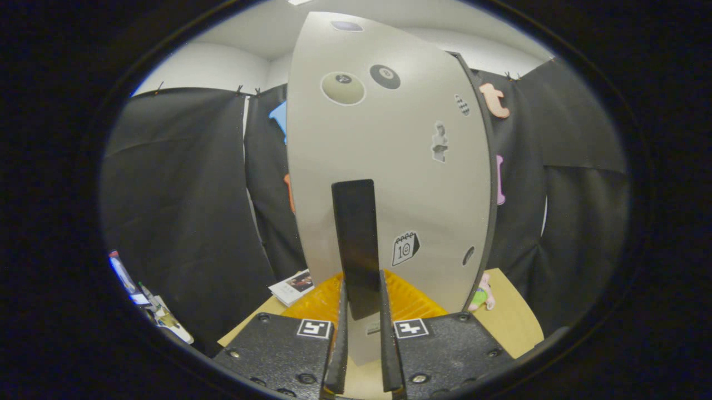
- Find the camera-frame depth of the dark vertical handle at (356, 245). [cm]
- About 12.7 centimetres from the camera.
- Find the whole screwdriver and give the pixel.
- I'd need a view that shows the whole screwdriver, and this one doesn't.
